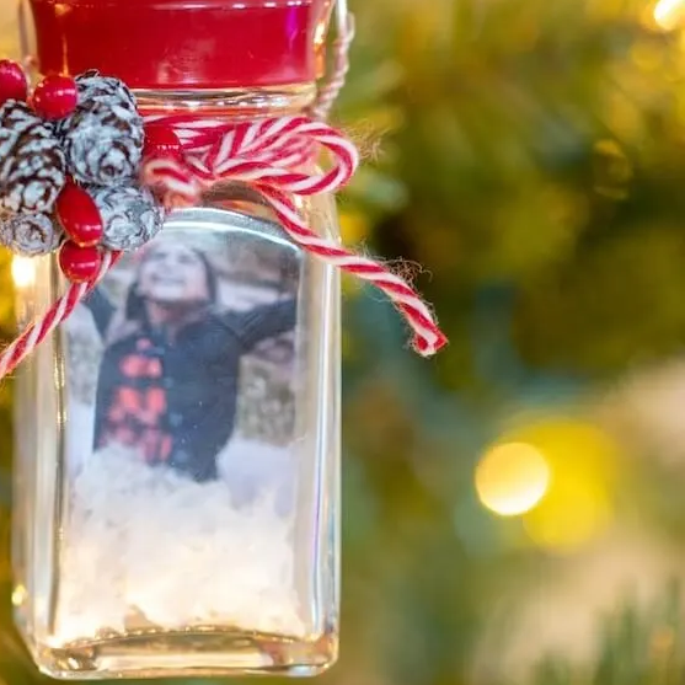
Q: distance camera the red metal lid
Answer in cm. Reply in plain English.
A: Its depth is about 26.7 cm.
Q: Camera distance of the glass jar ornament in cm? Reply in plain English.
A: 27.8 cm, roughly.
Q: how far between the glass jar ornament at pixel (172, 301) and the red metal lid at pixel (182, 22)
Answer in cm. Reply in plain English.
A: Straight line: 4.1 cm.
